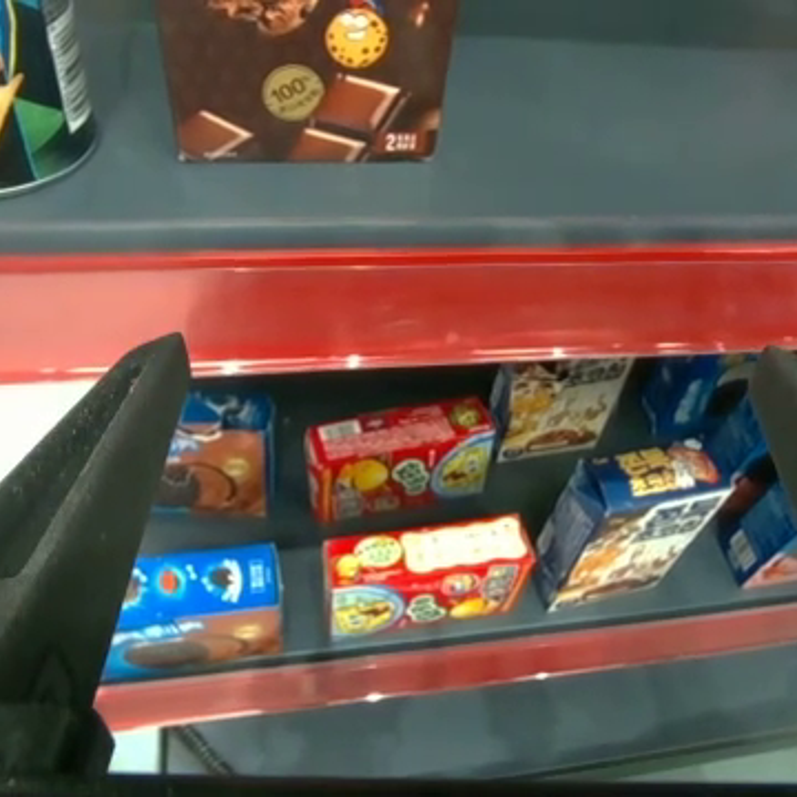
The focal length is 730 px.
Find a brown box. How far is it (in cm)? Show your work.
Pixel: (306, 78)
Edge pixels: (169, 80), (443, 80)
Span in the image = 443 - 169 = 274 px
Physical span ≈ 8.6 cm
Depth = focal length * physical span / span in the image = 730 * 8.6 / 274 = 22.9 cm
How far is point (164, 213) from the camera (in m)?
0.222
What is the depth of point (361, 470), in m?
0.574
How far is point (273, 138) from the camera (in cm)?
23.9
